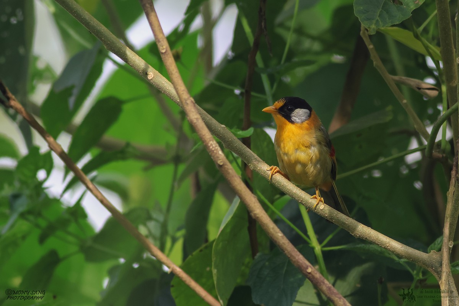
**What's the straight distance from the spot at pixel (360,5) over to the green leaf @ (71,89)? Measure in cm. Format: JSON**
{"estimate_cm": 34}

**what is distance of the green leaf @ (71,89) to the camera
Measure in cm. Format: JSON**
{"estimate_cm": 76}

**What's the camera's distance to the spot at pixel (360,5)? Measure in cm. Format: JSON**
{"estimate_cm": 60}

**Please tell me whether the spot at pixel (348,261) or the spot at pixel (315,42) is farther from the camera. Format: JSON**
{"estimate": "spot at pixel (315,42)"}

**Give me the direct distance from the spot at pixel (316,129) to the spot at pixel (315,42). Measure in cm. Format: JSON**
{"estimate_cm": 19}

**Give me the depth of the spot at pixel (316,129). Measure in cm. Format: JSON**
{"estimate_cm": 84}

